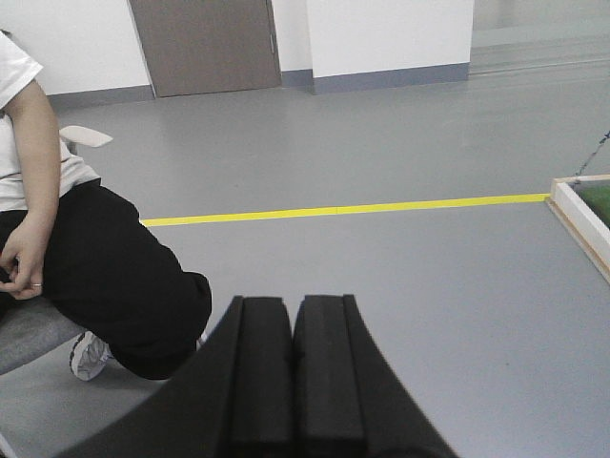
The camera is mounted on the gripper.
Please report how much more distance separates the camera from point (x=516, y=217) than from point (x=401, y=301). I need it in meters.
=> 0.28m
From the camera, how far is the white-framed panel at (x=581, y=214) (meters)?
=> 1.46m
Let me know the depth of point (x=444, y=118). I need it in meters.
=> 2.43m
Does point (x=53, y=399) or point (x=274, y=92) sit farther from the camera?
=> Point (x=274, y=92)
